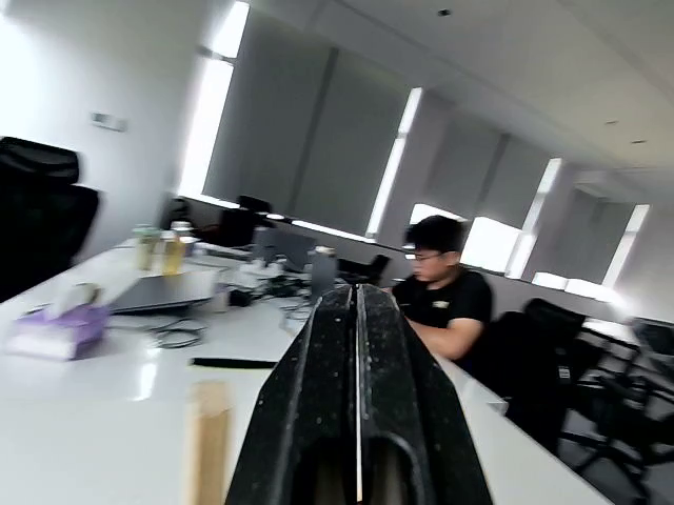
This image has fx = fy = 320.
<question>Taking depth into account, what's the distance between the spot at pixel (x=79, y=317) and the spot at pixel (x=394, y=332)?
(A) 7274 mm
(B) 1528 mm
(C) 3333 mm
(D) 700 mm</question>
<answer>(D) 700 mm</answer>
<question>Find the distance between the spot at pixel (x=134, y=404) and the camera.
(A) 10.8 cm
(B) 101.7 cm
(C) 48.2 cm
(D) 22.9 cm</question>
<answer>(C) 48.2 cm</answer>
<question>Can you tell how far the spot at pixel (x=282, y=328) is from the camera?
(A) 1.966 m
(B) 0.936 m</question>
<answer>(B) 0.936 m</answer>
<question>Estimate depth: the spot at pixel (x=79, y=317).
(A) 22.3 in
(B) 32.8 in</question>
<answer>(A) 22.3 in</answer>
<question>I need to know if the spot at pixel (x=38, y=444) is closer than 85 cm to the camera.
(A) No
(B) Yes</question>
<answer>(B) Yes</answer>
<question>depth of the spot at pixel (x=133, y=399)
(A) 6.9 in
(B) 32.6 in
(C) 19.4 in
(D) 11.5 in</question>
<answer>(C) 19.4 in</answer>
